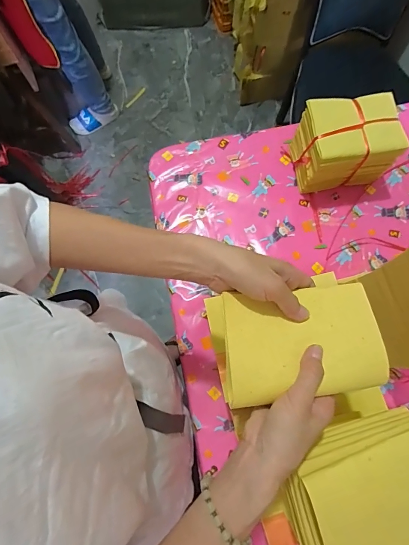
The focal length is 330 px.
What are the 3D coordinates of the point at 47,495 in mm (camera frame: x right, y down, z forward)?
(-93, 133, 201)

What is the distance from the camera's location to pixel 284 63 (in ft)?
4.305

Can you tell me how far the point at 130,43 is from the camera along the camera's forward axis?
1.617m

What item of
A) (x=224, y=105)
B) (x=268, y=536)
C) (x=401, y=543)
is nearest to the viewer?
(x=401, y=543)

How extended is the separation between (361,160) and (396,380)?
0.407 meters

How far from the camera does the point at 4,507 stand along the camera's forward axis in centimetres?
17.4

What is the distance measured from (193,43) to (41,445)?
1.859 meters

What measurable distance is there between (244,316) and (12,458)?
8.28 inches

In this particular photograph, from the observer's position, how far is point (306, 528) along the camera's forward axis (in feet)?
1.110

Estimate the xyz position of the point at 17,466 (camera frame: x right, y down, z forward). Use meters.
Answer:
(-0.106, 0.110, 0.191)

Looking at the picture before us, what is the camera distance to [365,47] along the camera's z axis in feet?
3.696

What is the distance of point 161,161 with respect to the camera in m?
0.700

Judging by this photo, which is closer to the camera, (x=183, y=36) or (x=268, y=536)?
(x=268, y=536)

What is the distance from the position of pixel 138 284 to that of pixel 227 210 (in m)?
0.785

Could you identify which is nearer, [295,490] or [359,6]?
[295,490]

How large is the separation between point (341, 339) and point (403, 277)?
191mm

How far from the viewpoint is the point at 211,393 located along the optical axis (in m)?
0.600

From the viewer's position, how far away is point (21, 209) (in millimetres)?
313

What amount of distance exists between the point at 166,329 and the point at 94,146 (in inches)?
36.00

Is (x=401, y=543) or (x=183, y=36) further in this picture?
(x=183, y=36)

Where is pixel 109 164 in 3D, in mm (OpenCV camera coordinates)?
(-441, -507, 1517)

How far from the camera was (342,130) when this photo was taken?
0.557 metres

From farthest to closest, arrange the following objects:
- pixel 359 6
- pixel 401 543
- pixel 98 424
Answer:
pixel 359 6, pixel 401 543, pixel 98 424
